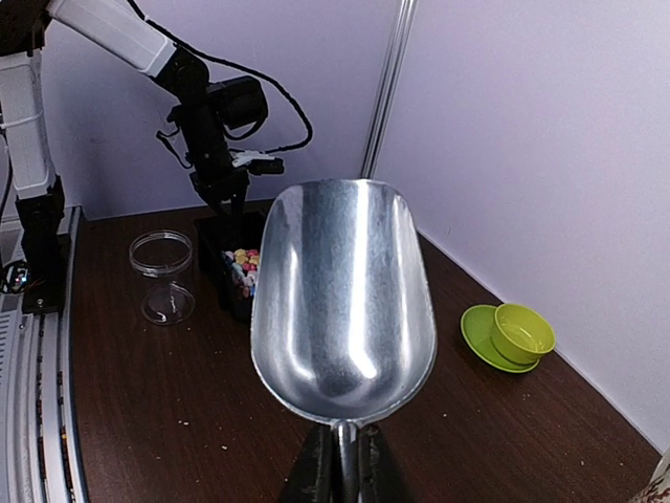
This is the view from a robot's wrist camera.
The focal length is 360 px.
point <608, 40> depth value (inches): 15.4
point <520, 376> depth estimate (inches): 18.9
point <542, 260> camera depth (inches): 22.7
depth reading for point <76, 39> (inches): 17.1
